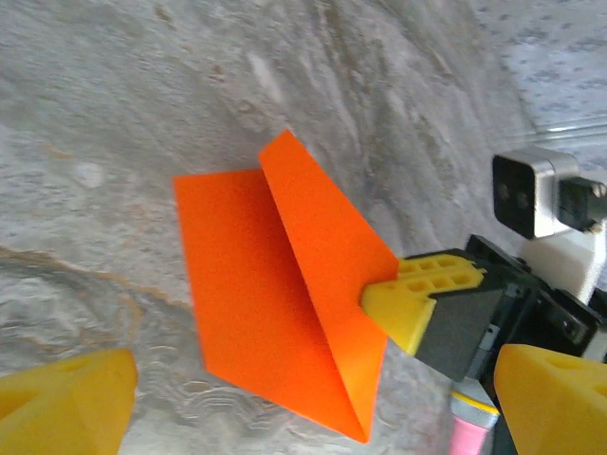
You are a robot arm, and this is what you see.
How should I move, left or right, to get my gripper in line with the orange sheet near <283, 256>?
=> left
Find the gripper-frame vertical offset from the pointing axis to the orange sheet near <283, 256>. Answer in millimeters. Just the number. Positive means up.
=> -31
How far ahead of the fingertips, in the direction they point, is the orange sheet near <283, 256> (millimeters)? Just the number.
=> 109
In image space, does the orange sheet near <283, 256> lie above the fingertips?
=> yes
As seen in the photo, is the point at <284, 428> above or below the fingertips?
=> below
